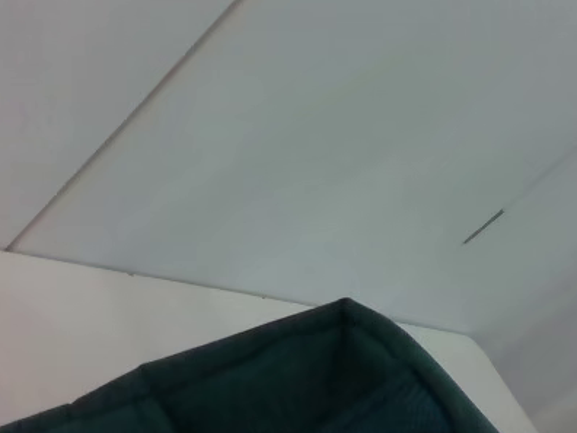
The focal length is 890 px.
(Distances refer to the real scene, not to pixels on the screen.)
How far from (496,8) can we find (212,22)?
0.557 feet

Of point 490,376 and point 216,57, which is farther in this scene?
point 490,376

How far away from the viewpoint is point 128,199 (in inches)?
18.71

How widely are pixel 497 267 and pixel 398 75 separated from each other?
0.348 meters

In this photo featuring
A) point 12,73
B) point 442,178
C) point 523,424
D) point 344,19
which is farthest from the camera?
point 523,424

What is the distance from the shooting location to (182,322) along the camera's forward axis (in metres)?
0.542

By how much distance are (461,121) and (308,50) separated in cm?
15.5

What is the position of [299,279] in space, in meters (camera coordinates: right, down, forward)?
(0.008, 0.045, 0.637)

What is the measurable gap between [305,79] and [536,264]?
17.56 inches

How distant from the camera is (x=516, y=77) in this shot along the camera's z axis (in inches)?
21.52

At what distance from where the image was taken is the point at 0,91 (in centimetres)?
38.0

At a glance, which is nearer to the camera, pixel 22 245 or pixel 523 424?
pixel 22 245

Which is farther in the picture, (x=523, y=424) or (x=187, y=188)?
(x=523, y=424)

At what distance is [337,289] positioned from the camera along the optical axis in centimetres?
67.8

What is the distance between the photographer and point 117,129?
1.408 ft

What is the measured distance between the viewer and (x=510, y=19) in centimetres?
49.6

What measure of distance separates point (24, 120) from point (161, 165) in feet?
0.275

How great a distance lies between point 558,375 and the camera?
119.0cm

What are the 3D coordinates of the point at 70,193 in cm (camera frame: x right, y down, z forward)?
(-10.9, -1.2, 45.2)

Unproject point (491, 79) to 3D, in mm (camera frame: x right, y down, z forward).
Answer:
(123, -83, 536)

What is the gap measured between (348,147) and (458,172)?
119 mm

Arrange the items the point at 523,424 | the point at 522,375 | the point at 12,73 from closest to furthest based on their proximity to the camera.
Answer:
1. the point at 12,73
2. the point at 523,424
3. the point at 522,375

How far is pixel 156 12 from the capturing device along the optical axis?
1.255ft
